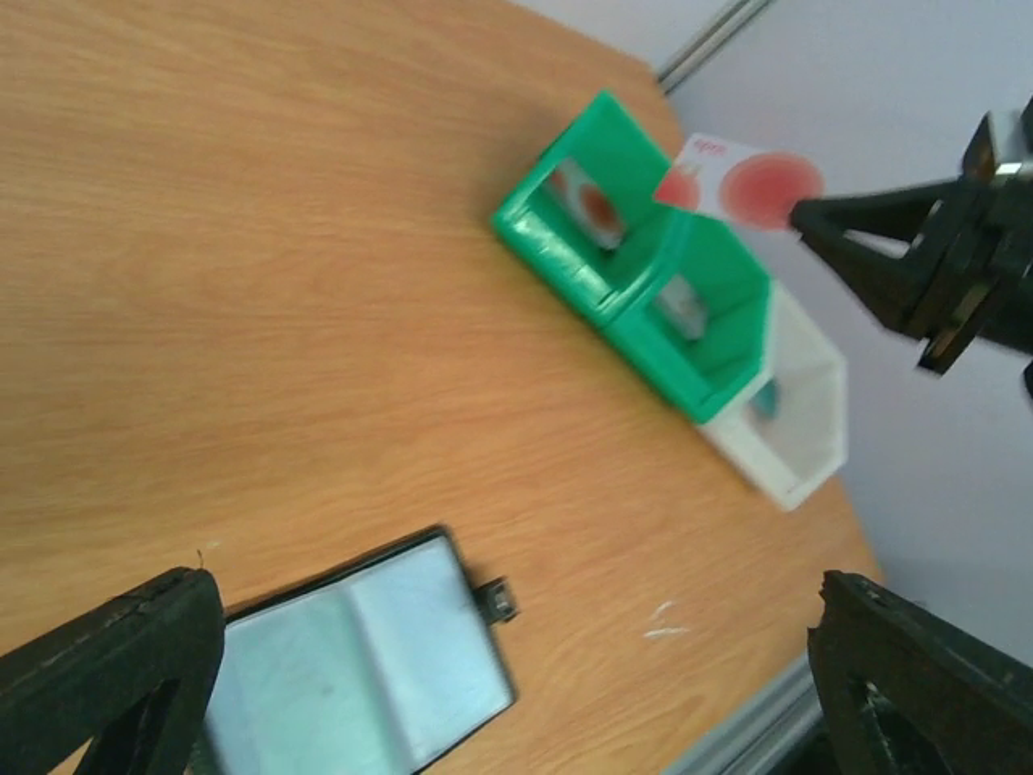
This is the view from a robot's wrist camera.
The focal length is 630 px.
1. How long is the pale red-marked plastic card seen at (x=719, y=178), as best you can tell?
7.5 cm
